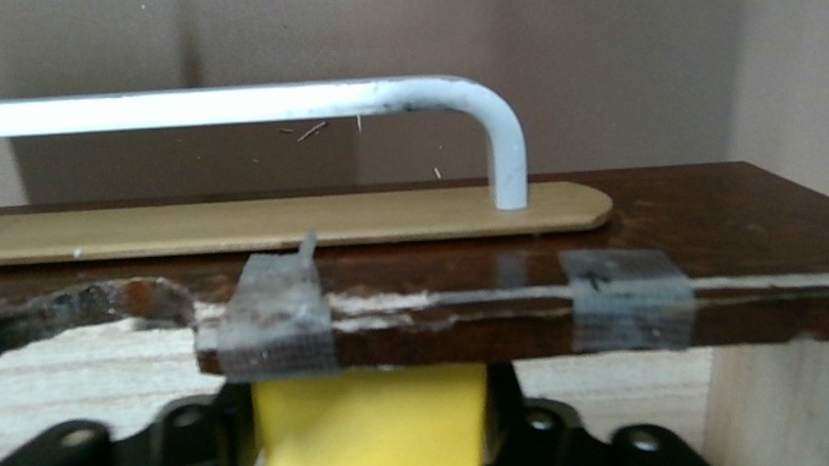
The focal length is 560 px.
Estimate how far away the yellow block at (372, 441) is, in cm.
12.7
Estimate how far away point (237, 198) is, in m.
0.15
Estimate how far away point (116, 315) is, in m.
0.11
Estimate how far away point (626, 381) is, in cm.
17.9
